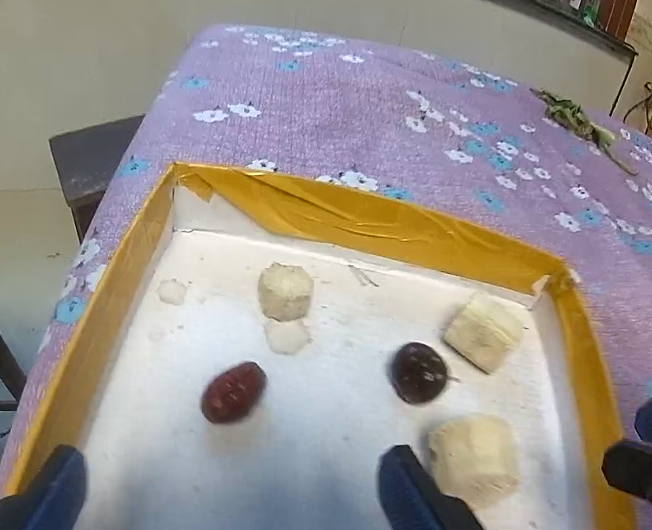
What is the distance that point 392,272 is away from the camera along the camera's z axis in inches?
9.93

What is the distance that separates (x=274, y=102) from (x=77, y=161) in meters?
0.544

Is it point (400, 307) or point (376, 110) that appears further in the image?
point (376, 110)

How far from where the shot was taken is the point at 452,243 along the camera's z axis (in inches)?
9.57

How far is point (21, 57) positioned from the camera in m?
1.017

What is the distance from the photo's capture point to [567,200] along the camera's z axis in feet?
1.269

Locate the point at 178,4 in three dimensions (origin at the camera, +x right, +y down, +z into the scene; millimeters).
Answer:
(-343, -704, 1021)

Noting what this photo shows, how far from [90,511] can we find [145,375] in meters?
0.061

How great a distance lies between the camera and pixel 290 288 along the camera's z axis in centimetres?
20.3

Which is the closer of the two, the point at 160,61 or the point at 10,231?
the point at 160,61

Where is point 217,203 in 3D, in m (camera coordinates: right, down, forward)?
(-0.054, -0.032, 0.228)

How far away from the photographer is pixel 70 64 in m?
1.073

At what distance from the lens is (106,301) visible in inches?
6.09

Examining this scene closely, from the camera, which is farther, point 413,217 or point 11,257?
point 11,257

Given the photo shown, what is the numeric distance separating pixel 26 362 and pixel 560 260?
44.36 inches

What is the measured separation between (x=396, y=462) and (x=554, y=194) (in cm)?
36.3

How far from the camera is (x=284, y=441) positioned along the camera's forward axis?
0.554ft

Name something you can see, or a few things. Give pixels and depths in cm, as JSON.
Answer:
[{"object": "dark round fruit", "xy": [417, 372], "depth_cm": 18.9}, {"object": "red date", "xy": [232, 394], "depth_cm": 16.3}]
